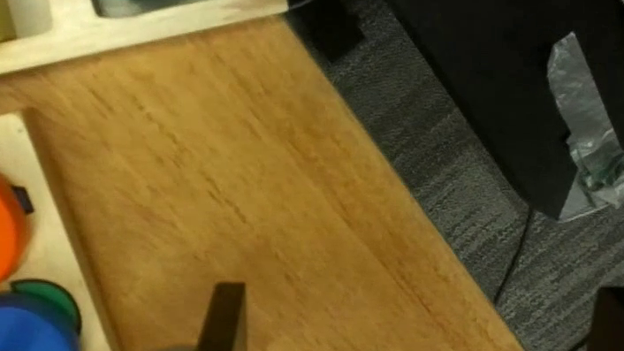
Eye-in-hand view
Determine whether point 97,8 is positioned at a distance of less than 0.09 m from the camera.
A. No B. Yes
A. No
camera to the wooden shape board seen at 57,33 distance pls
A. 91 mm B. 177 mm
B. 177 mm
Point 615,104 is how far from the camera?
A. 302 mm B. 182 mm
A. 302 mm
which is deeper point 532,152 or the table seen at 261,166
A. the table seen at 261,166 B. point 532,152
B. point 532,152
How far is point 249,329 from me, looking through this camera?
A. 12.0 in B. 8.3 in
B. 8.3 in
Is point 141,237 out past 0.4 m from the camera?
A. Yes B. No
B. No
